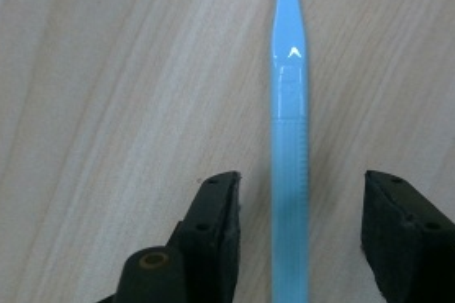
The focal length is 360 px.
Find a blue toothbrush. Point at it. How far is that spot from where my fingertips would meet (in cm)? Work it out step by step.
Where the fingertips would meet: pixel (303, 197), depth ≈ 11.4 cm
Blue toothbrush: pixel (290, 180), depth ≈ 12.7 cm
Forward = object depth − fingertip depth = 12.7 − 11.4 = 1.3 cm
Right of the fingertips ≈ -0.4 cm
Down from the fingertips ≈ -0.5 cm
Total distance = √(forward² + right² + down²) = √(1.3² + (-0.4)² + (-0.5)²) = 1.4 cm
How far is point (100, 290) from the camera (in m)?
0.14
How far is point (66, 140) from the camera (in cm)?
13.1
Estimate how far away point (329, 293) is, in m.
0.14
